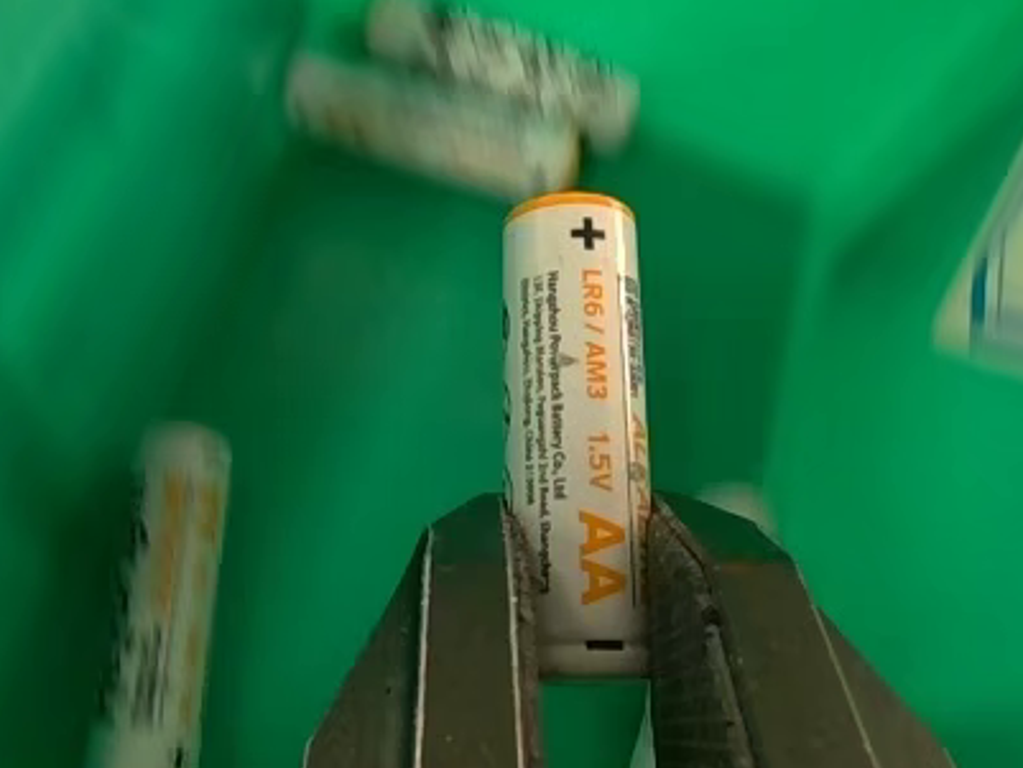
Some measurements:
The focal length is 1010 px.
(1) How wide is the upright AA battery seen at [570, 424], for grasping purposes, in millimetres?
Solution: 13 mm
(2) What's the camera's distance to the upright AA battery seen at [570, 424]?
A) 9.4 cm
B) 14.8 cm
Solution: A)
